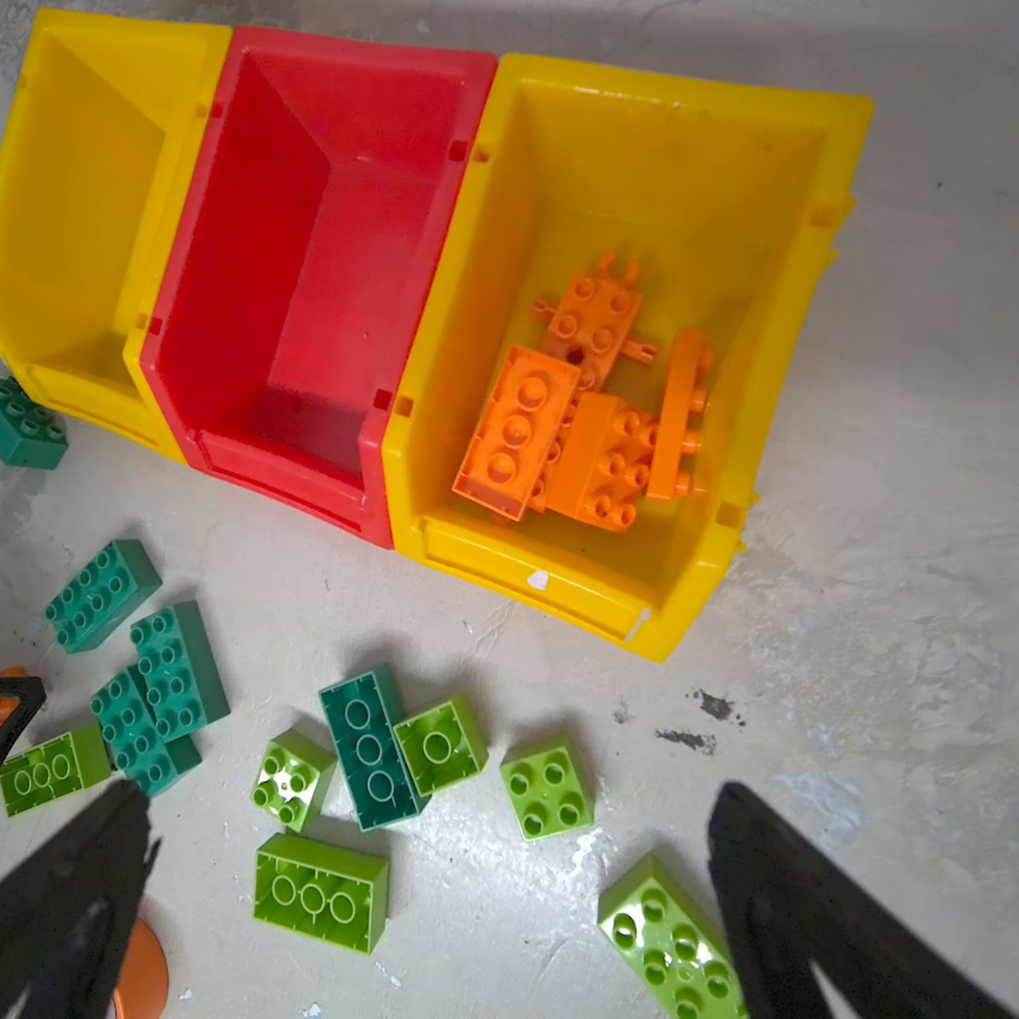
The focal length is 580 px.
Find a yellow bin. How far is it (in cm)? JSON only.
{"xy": [684, 175], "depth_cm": 21.5}
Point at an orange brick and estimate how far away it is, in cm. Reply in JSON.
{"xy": [526, 408], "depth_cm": 24.0}
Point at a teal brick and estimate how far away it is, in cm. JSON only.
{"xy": [22, 430], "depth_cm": 34.1}
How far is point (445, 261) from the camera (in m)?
0.207
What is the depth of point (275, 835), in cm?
30.0
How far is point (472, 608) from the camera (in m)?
0.281
